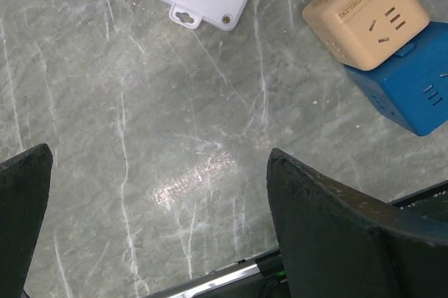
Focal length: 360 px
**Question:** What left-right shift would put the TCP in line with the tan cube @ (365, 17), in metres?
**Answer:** 0.137 metres right

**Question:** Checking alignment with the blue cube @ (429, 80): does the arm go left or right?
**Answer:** right

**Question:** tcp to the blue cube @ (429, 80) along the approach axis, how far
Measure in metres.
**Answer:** 0.095 metres

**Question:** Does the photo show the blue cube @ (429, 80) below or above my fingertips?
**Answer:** above

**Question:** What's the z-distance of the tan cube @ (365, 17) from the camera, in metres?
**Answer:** 0.246 metres

